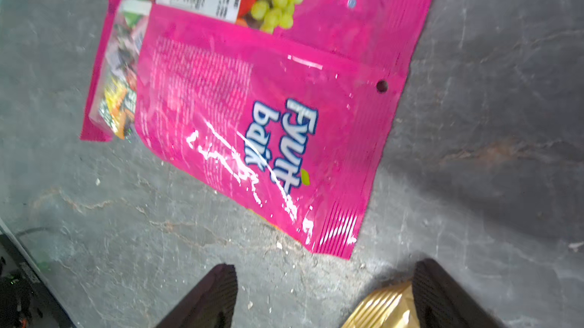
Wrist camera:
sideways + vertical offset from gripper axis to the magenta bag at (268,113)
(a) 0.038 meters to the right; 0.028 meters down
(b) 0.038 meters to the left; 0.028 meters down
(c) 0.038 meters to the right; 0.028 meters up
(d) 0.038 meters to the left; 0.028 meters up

d

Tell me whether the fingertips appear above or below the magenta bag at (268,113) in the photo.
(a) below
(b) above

a

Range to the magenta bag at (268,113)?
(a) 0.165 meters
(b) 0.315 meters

a

